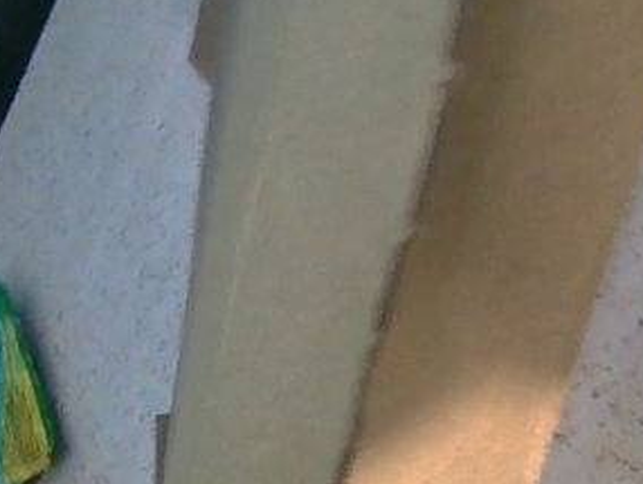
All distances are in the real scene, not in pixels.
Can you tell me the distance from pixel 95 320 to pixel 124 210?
0.185 feet

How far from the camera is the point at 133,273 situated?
428 mm

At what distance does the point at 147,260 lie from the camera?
0.42 m

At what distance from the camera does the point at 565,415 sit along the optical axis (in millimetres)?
239

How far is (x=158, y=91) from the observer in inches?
18.43

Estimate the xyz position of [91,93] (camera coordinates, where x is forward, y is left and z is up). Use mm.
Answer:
(521, 125, 81)

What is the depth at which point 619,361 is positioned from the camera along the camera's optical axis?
0.23 metres

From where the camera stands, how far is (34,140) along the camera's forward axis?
1.823 ft

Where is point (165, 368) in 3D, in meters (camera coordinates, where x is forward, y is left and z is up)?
(0.386, 0.066, -0.055)

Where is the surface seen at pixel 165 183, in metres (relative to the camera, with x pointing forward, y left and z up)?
(0.434, 0.072, 0.026)

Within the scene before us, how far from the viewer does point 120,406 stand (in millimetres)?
402

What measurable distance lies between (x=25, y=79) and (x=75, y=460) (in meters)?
0.28

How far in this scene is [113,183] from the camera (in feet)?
1.54

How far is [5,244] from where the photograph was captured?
0.54 meters

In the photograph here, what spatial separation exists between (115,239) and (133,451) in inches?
4.49
